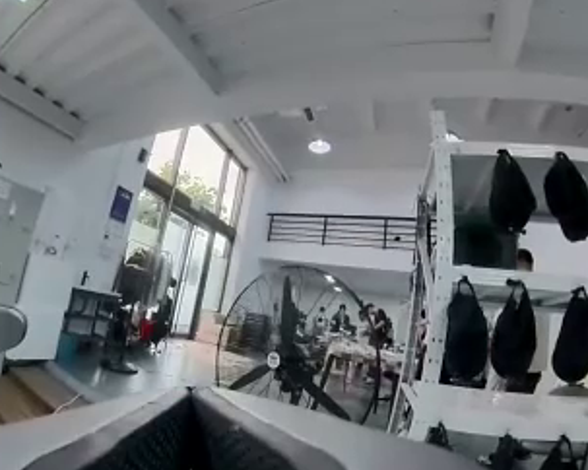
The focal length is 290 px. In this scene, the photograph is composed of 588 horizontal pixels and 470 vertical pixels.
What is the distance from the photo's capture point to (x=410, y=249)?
247.06 inches

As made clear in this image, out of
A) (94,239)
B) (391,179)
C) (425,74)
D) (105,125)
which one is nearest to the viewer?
(425,74)

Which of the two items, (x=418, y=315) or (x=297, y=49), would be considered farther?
(x=297, y=49)

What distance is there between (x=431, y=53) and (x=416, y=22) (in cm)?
20.9

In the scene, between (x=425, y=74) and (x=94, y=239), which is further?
(x=94, y=239)

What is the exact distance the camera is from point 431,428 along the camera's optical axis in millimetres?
789

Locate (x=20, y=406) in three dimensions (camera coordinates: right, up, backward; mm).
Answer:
(-1862, -1293, -1291)

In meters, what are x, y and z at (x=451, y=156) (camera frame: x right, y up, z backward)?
(0.560, 0.268, -1.029)

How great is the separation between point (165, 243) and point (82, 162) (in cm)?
200.5

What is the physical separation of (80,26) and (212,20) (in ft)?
3.214

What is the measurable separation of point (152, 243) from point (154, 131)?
2.340 m

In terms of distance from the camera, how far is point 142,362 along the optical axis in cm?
306.7

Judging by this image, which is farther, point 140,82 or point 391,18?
point 140,82

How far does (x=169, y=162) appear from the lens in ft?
14.553

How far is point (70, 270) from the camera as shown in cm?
232.8

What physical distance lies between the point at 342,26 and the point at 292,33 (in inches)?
12.74

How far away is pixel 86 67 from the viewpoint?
73.50 inches

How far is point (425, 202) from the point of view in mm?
1565

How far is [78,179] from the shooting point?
8.830ft

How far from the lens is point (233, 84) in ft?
6.814

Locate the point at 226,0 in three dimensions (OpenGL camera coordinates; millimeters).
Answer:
(-310, 1422, -1486)

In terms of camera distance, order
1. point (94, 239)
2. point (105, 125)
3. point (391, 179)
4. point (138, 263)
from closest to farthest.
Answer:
point (105, 125) < point (94, 239) < point (138, 263) < point (391, 179)

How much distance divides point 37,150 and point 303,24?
2757 mm
